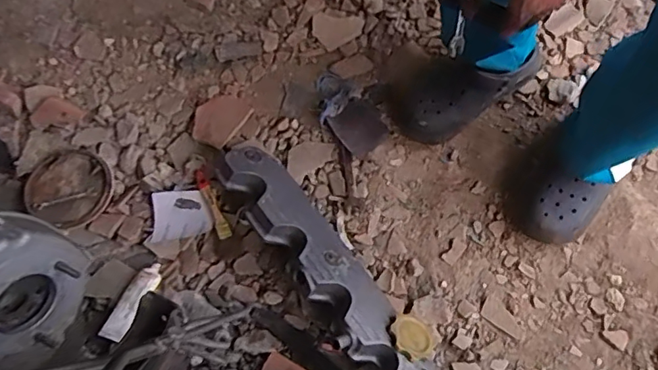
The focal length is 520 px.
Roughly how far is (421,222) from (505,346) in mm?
239

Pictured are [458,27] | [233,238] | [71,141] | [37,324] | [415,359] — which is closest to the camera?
[458,27]

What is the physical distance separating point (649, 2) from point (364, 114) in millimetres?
594

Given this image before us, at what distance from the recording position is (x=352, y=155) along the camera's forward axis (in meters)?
0.92

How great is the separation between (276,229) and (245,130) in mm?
247

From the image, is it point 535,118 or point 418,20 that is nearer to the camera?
point 535,118

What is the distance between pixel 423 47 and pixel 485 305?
491 mm

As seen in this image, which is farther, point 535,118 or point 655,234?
point 535,118

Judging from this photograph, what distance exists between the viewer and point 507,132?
899mm

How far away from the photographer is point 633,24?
932mm

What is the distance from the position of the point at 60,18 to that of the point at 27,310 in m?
0.65

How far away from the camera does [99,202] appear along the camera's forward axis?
93.1 cm

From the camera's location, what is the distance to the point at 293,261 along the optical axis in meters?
0.77

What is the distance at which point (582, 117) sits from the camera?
25.84 inches

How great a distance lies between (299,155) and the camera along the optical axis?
0.94 meters

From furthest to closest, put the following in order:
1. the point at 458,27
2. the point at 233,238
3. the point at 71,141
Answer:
the point at 71,141 → the point at 233,238 → the point at 458,27

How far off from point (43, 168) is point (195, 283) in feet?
1.09

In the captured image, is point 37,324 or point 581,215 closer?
point 37,324

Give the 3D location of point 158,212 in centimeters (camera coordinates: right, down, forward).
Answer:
(-27.8, 4.8, 91.3)

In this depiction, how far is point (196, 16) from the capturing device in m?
1.04

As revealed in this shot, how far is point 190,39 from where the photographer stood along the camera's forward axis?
1.03 m

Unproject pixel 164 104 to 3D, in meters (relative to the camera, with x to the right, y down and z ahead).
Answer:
(-0.295, -0.146, 1.012)

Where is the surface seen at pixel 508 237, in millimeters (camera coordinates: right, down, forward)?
(301, 88, 831)
